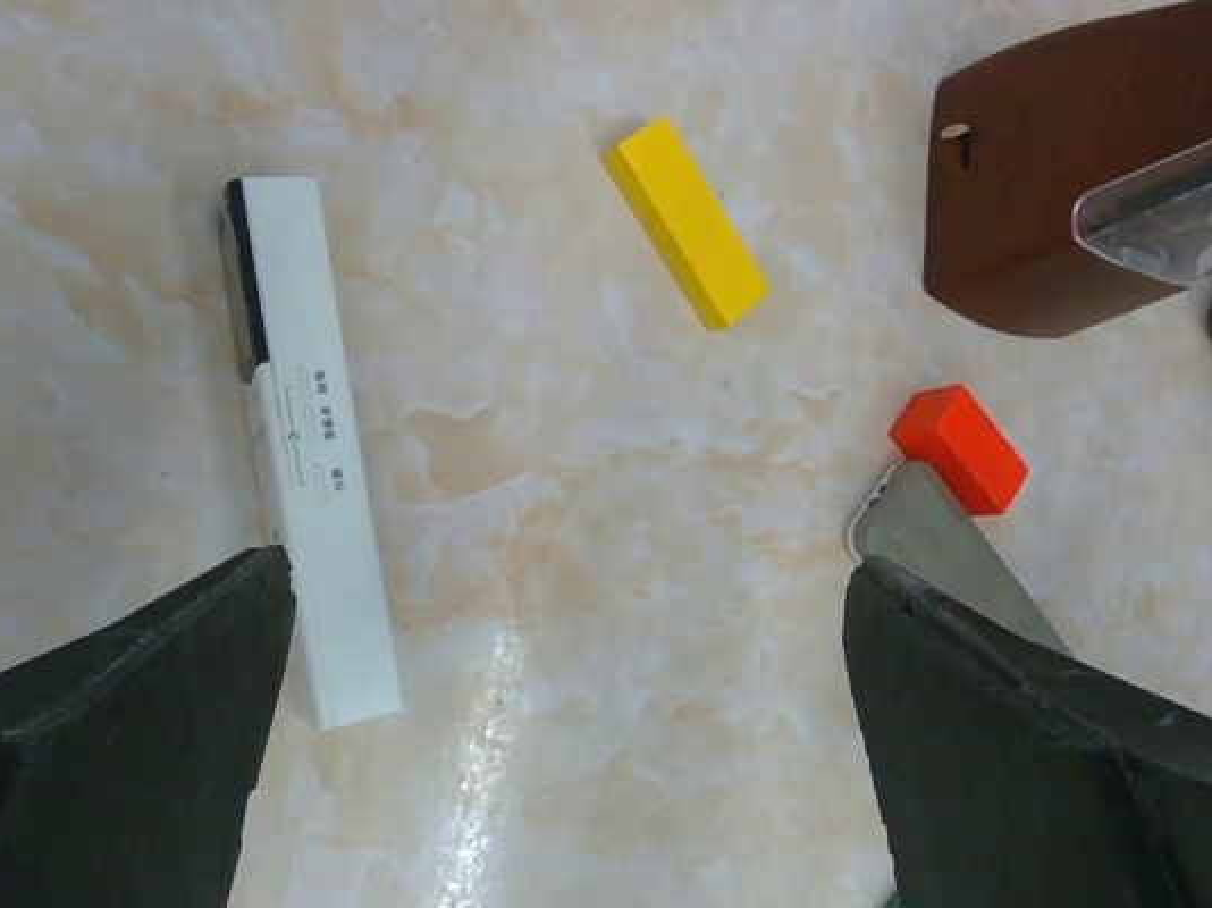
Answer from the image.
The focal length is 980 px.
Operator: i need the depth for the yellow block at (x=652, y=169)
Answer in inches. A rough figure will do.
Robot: 14
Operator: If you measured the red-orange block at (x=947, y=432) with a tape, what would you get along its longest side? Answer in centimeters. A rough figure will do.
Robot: 6
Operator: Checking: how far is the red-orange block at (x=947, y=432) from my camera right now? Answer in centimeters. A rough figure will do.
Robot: 38
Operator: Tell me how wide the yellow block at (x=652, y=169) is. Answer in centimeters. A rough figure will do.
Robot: 3
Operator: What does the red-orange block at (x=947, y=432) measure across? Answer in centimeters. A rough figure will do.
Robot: 3
